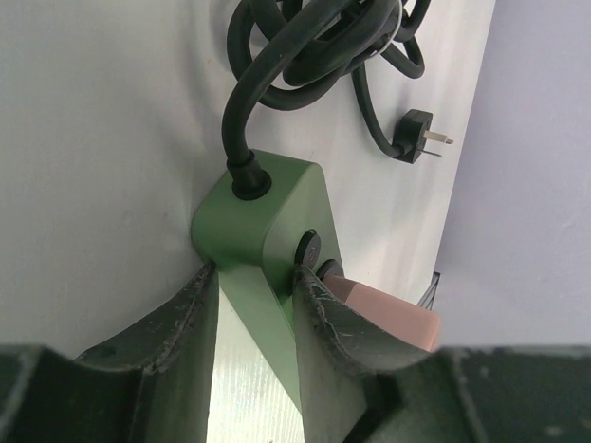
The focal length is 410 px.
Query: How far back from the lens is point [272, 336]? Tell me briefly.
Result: Somewhere near 177 mm.
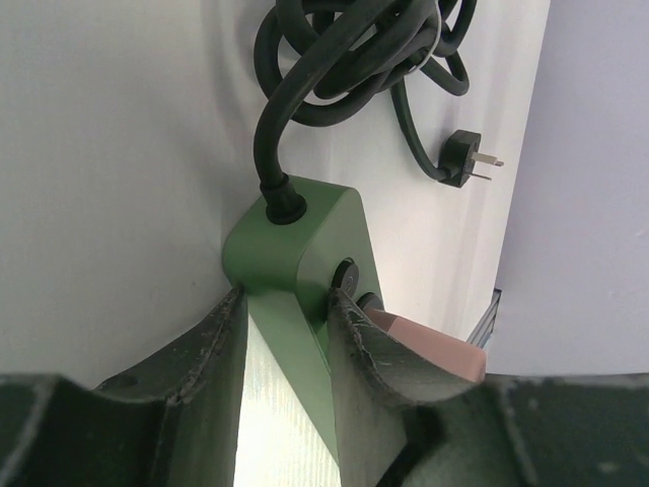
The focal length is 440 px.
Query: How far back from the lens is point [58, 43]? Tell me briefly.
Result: Somewhere near 83 mm.
